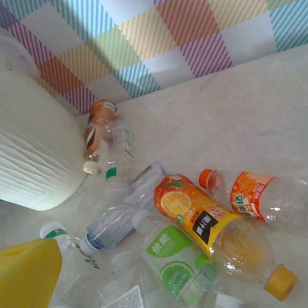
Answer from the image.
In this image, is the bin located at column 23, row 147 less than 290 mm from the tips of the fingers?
no
